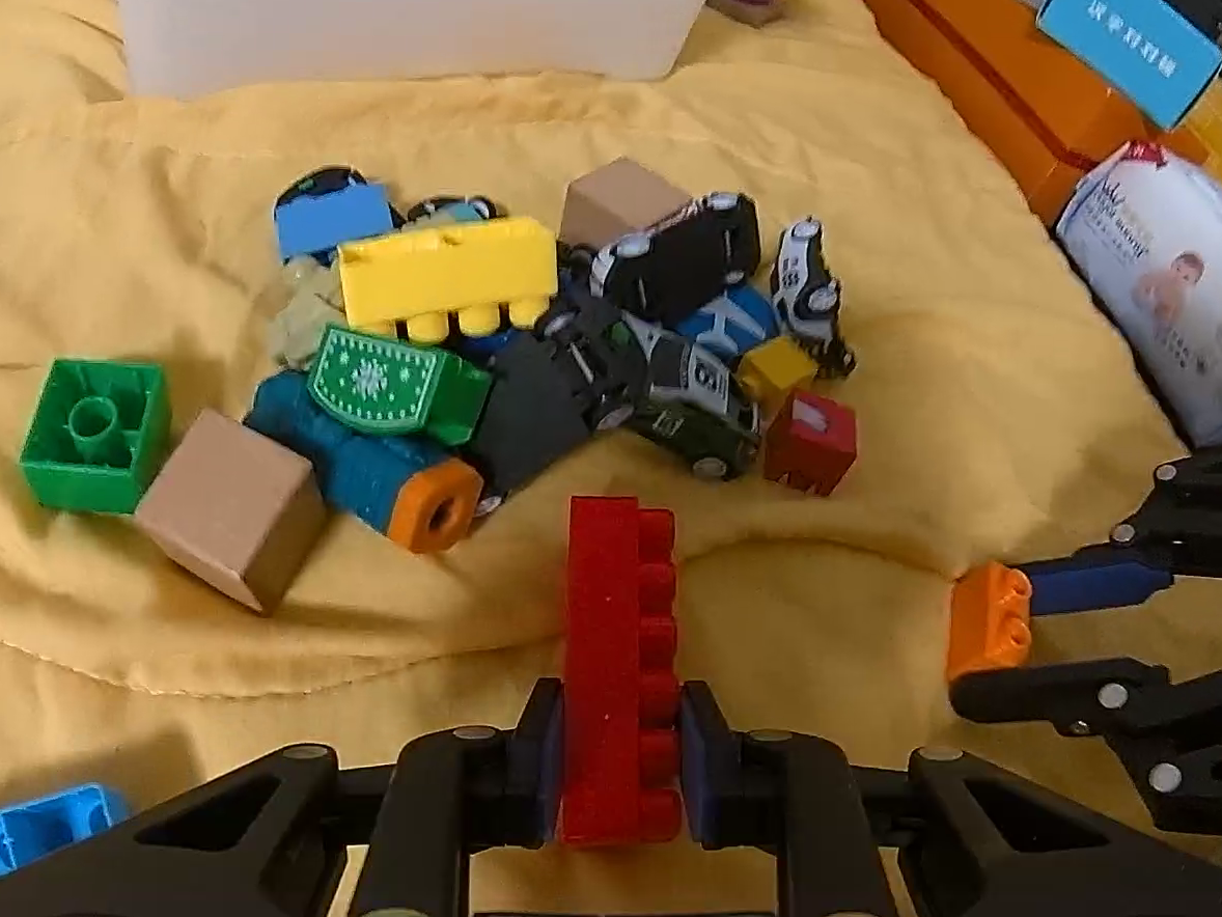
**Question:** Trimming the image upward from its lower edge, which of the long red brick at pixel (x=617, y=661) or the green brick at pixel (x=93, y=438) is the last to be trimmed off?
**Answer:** The green brick

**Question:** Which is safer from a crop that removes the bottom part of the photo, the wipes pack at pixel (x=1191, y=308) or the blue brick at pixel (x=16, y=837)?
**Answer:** The wipes pack

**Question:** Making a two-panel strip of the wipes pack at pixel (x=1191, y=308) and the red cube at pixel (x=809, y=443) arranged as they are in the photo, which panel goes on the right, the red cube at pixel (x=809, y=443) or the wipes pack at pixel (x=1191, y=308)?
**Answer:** The wipes pack

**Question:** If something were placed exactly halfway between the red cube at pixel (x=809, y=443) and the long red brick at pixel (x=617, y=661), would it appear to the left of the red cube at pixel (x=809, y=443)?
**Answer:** Yes

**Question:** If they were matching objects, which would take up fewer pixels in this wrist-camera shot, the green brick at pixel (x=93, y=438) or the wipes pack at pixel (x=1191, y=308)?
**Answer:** The wipes pack

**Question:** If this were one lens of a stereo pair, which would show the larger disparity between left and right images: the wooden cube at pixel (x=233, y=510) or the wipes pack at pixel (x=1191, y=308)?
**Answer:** The wooden cube

